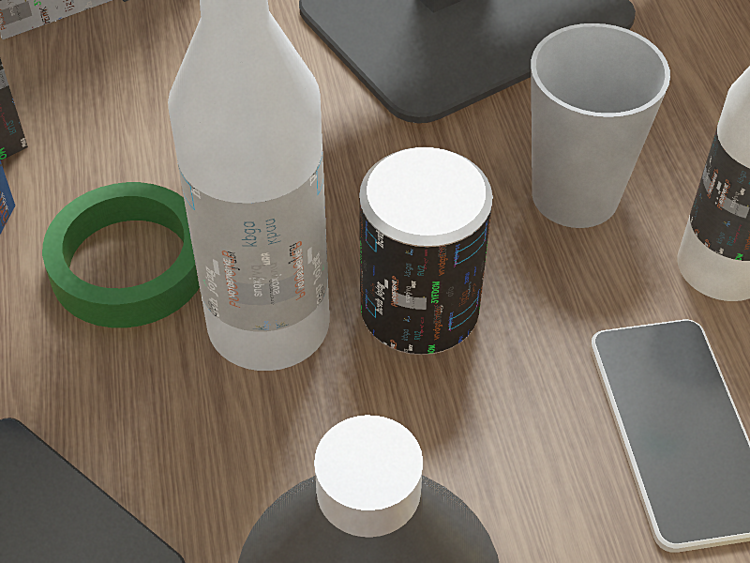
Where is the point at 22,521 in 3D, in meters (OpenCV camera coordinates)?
(-0.191, 0.130, 0.658)

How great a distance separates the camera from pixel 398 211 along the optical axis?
2.173 ft

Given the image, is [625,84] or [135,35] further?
[135,35]

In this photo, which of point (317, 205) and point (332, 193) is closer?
point (317, 205)

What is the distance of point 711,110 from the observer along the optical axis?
0.871m

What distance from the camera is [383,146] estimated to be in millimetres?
847

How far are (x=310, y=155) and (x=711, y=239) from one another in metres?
0.267

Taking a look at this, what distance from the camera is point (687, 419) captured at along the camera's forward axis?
700 millimetres

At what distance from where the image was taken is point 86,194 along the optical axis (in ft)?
2.577

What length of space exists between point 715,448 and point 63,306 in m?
0.402

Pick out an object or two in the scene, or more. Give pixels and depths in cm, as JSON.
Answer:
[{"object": "can", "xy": [423, 249], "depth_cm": 65.5}, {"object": "cup", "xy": [586, 142], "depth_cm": 72.7}]

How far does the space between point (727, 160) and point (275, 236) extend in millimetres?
261

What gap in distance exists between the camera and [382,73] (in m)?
0.879

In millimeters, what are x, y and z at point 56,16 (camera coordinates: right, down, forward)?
(-243, -202, 926)

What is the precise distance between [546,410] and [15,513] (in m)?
0.305

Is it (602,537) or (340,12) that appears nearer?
(602,537)

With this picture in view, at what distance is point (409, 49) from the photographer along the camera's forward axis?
896 mm

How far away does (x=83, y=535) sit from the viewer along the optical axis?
0.653m
